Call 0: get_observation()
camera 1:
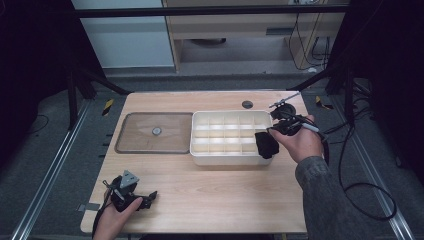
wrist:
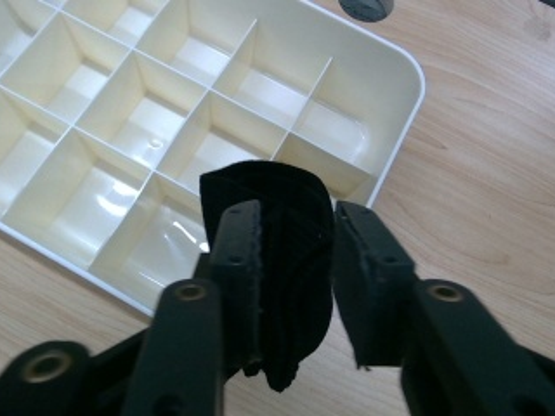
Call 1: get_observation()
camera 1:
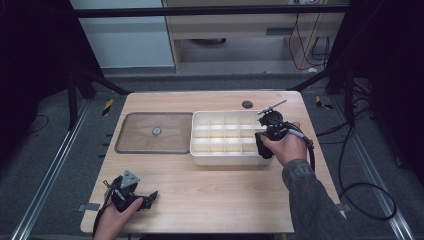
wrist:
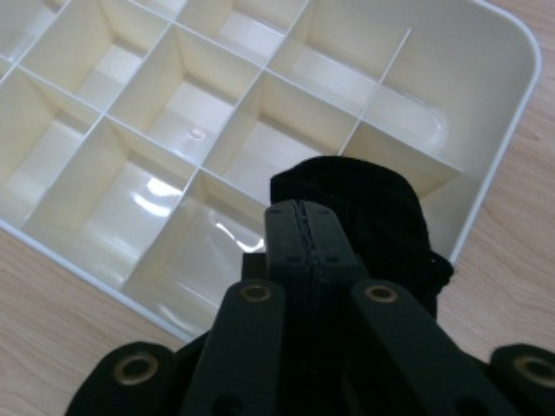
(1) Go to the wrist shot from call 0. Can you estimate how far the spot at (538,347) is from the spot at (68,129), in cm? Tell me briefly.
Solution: approx 33.7 centimeters
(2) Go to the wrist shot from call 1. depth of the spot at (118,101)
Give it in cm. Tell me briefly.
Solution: Maybe 19.2 centimeters.
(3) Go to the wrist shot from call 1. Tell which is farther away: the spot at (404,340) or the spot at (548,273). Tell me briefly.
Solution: The spot at (548,273) is more distant.
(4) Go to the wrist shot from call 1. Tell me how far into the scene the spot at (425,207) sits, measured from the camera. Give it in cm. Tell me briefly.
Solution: The spot at (425,207) sits about 22.2 centimeters away.
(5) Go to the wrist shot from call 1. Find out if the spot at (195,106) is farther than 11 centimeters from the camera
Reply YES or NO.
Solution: YES
